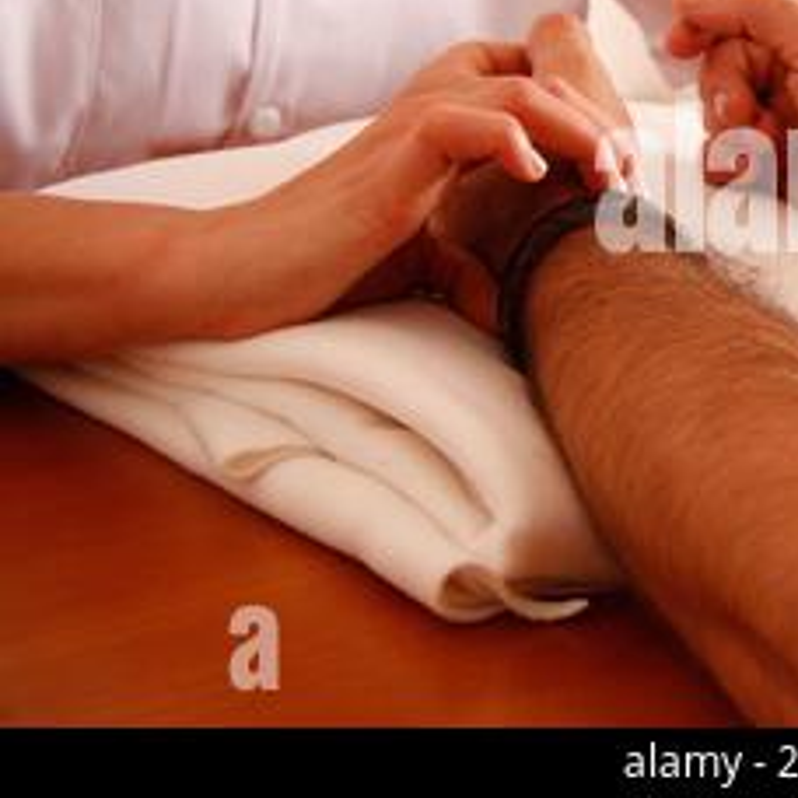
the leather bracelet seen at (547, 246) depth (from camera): 1.20 metres
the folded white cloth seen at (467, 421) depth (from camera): 1.12 metres
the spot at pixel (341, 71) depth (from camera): 1.61 metres
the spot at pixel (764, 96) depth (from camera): 1.43 metres
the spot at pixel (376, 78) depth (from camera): 1.63 metres
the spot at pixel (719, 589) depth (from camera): 1.03 metres
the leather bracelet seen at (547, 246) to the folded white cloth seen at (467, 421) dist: 0.11 metres
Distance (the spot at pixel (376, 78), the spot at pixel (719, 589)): 0.67 metres
